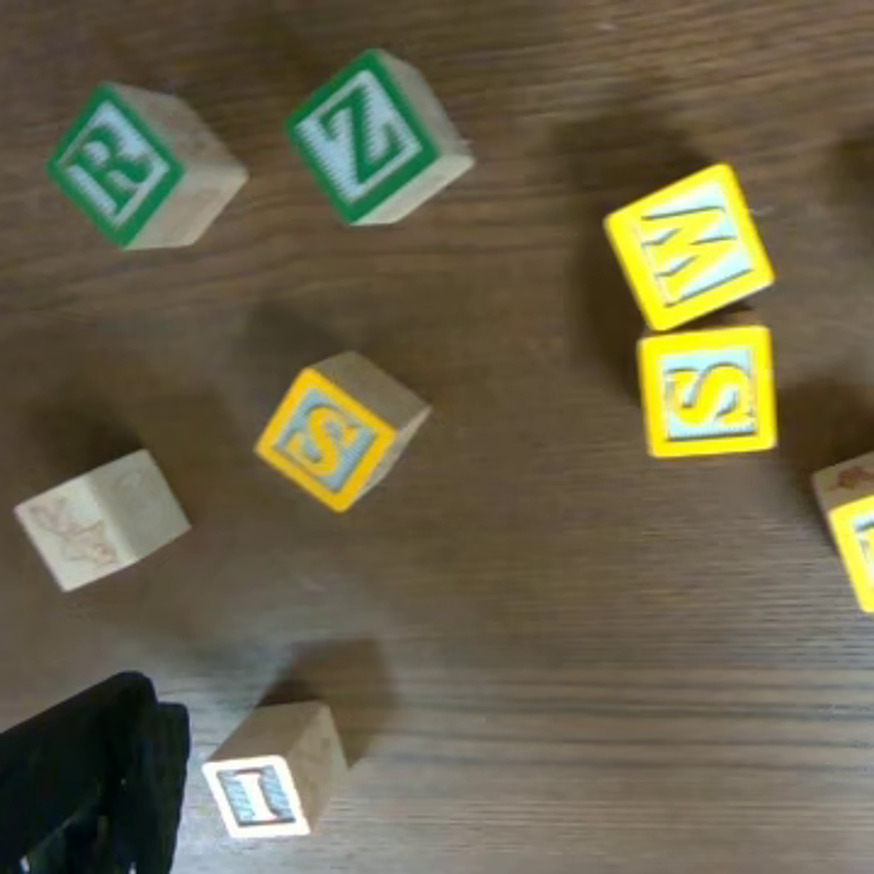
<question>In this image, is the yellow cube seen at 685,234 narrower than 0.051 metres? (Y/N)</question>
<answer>Y</answer>
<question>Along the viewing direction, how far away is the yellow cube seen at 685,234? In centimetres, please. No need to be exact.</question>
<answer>18</answer>
